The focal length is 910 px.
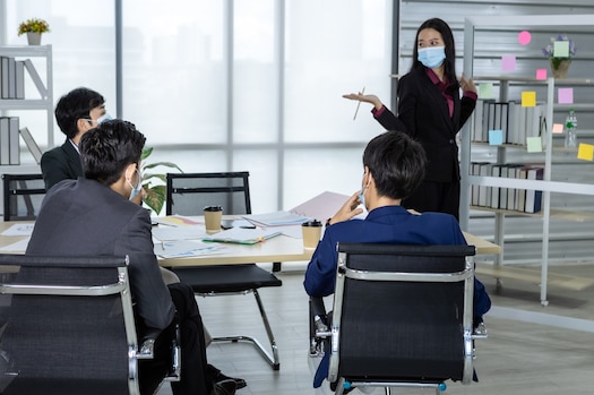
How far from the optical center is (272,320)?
5212mm

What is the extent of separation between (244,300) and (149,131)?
1428 millimetres

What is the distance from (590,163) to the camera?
282 inches

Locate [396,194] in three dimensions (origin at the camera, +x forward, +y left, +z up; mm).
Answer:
(2800, -308, 11)

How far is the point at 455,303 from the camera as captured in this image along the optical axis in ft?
8.81

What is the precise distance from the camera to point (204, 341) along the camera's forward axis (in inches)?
123

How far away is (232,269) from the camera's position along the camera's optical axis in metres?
4.31

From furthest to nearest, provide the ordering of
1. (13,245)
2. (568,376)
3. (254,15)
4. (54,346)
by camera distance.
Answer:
1. (254,15)
2. (568,376)
3. (13,245)
4. (54,346)

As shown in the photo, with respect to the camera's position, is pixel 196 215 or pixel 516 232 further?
pixel 516 232

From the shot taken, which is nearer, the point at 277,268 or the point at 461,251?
the point at 461,251

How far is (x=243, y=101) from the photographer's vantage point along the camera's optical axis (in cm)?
640

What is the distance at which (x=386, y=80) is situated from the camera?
663 cm

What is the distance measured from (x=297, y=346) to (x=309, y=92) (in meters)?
2.36

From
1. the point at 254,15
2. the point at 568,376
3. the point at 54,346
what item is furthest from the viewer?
the point at 254,15

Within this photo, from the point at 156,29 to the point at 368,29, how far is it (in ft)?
4.97

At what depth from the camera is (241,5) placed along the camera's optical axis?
630 cm

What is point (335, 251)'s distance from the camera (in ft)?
8.92

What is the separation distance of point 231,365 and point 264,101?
2.53m

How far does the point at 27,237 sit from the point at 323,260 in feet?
4.59

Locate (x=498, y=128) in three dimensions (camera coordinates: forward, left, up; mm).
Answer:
(5542, -1235, 423)

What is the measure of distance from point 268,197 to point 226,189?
2.01m

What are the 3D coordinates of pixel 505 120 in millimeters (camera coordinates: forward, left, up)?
(5506, -1268, 469)

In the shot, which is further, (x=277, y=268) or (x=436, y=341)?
(x=277, y=268)
